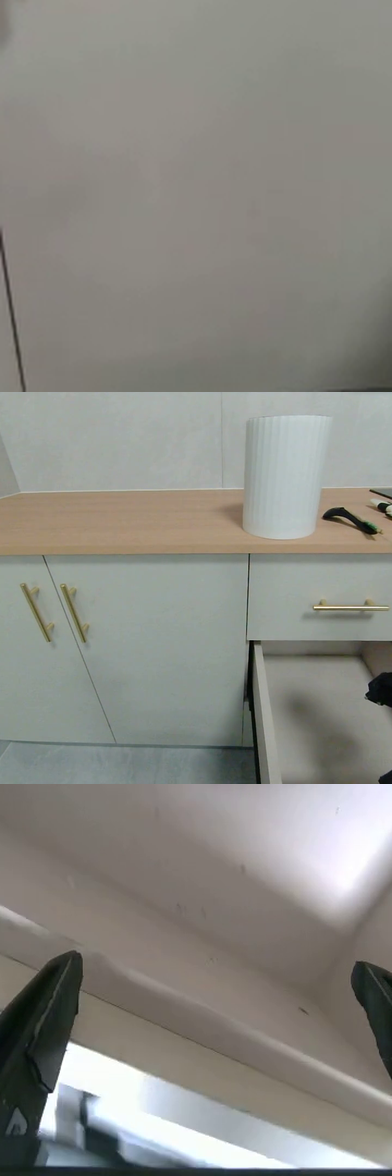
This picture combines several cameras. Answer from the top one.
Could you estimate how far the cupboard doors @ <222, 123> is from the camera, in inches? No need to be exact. 23 inches
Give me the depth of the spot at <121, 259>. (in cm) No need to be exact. 63 centimeters
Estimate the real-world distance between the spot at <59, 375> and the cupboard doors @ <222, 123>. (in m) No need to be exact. 0.30 meters
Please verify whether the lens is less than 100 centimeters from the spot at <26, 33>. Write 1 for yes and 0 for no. 1
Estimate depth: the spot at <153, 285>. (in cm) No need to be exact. 66 centimeters
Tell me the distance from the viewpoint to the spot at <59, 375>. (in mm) 705 millimeters
